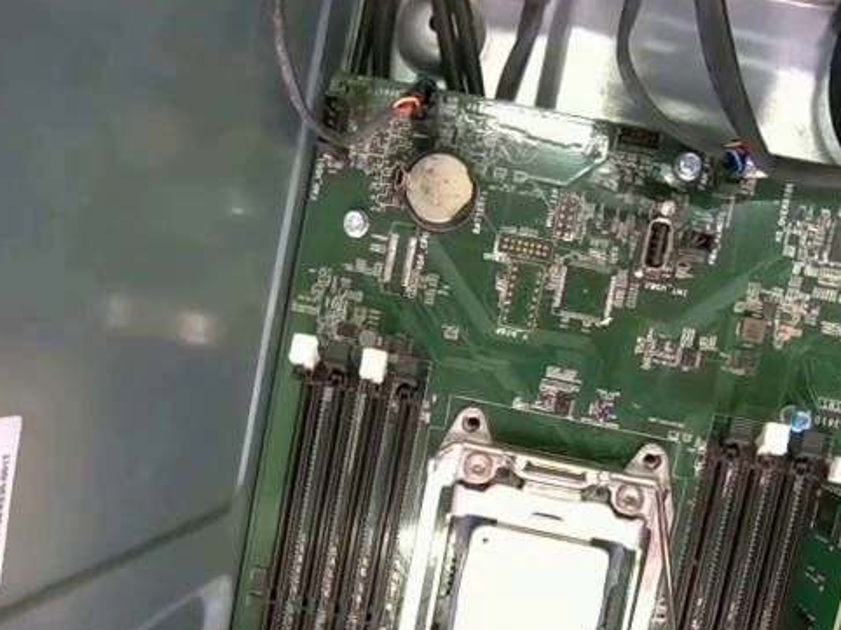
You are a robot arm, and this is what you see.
(1) Does moving the green motherboard at 564,297 to the image centre require decreasing its x-coordinate?
Solution: yes
(2) Where, left or right, would the green motherboard at 564,297 be in a top-bottom flipped copy of the picture?
Solution: right
